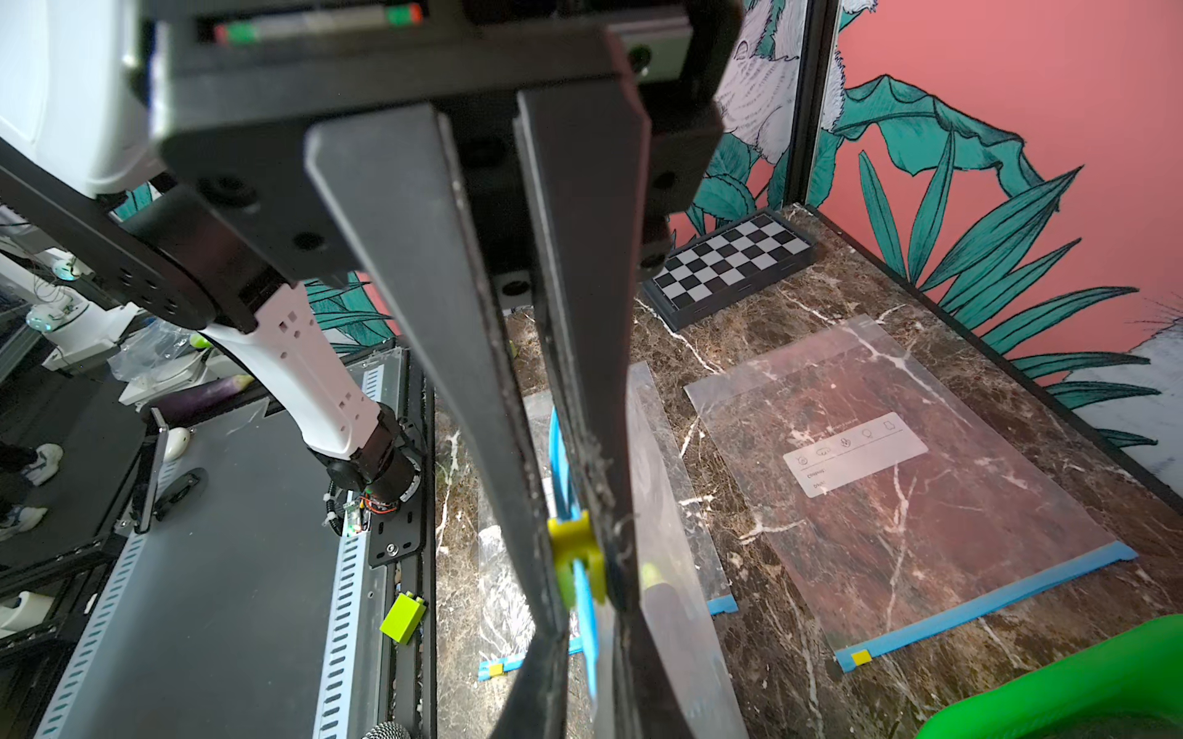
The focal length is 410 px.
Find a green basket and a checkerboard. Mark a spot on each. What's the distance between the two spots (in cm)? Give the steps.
Green basket: pixel (1069, 704), depth ≈ 25.5 cm
Checkerboard: pixel (753, 252), depth ≈ 64.0 cm
Gap across the image ≈ 37.2 cm
Depth gap = 64.0 - 25.5 = 38.5 cm
Total distance = √(gap across the image² + depth gap²) = √(37.2² + 38.5²) = 53.5 cm
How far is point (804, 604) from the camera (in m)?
0.393
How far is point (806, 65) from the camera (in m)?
0.628
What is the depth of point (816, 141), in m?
0.690
